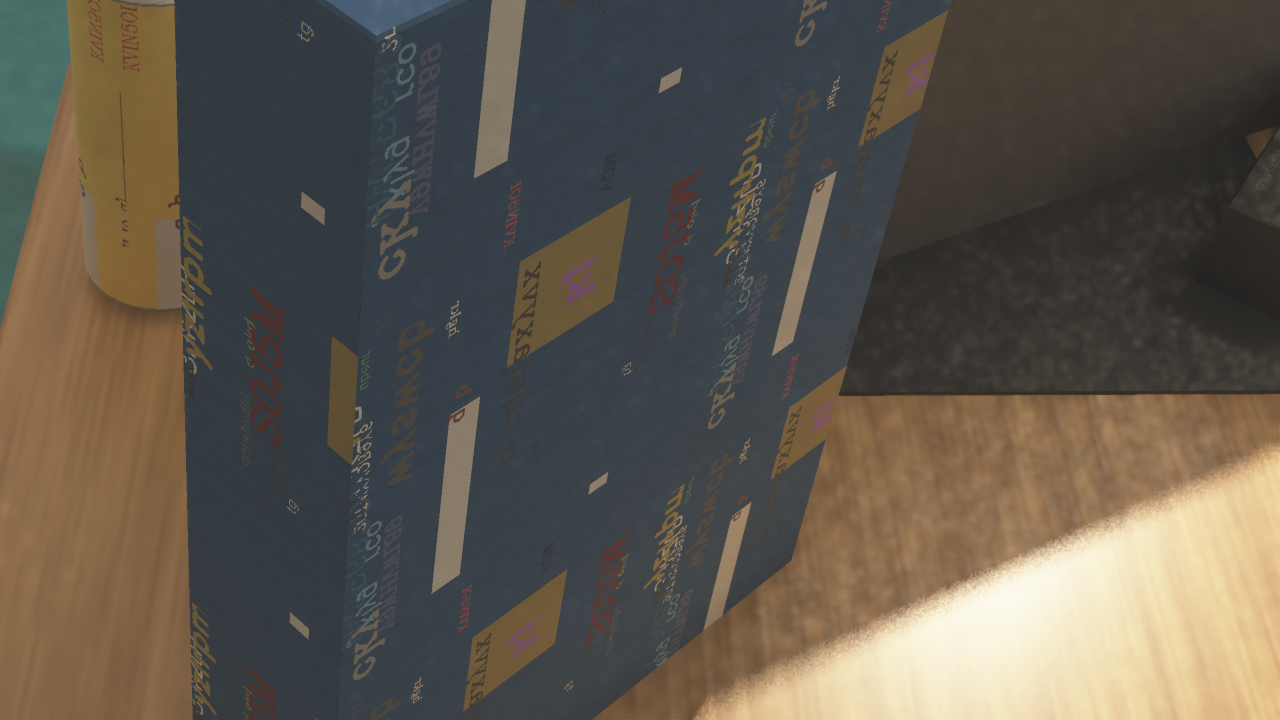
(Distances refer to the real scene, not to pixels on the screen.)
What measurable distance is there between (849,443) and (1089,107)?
0.18 m

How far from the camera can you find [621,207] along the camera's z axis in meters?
0.45

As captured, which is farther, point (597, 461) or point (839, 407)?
point (839, 407)

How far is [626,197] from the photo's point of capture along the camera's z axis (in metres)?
0.45

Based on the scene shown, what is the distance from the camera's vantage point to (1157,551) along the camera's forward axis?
2.269 feet

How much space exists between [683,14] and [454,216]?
2.60 inches

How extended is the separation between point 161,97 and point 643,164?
9.90 inches

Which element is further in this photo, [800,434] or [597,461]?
[800,434]

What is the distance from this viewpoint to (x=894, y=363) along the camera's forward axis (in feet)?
2.42

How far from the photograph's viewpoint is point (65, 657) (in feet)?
1.97

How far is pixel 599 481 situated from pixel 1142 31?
1.174 feet

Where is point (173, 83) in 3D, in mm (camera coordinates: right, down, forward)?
(-145, -86, 639)

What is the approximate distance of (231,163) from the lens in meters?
0.40

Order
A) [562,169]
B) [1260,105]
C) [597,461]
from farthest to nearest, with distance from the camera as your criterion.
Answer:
[1260,105]
[597,461]
[562,169]

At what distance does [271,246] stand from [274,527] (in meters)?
0.08

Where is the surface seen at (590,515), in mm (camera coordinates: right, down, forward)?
(-13, 40, 526)

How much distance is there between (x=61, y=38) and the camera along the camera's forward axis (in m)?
2.24

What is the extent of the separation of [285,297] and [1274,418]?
45.4cm

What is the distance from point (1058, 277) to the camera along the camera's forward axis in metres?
0.79

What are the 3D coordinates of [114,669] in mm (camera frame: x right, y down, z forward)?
(-153, 90, 601)

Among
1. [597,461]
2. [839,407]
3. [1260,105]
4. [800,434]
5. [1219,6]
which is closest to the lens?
[597,461]

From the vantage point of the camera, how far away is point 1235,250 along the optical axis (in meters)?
0.78

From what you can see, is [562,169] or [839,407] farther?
[839,407]
